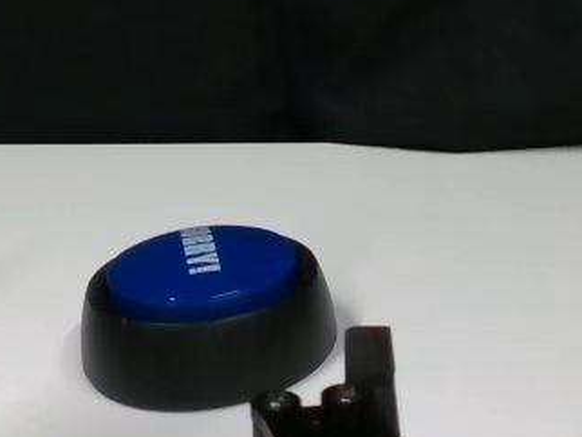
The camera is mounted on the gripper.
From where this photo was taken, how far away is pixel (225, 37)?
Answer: That's 59.8 centimeters.
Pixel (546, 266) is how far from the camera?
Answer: About 42.5 centimeters from the camera.
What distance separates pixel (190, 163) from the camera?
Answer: Somewhere near 58.6 centimeters.
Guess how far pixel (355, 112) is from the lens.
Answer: Looks like 58.5 centimeters.
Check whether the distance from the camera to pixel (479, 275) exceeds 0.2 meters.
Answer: Yep.
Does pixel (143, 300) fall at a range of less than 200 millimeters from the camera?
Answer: Nope.
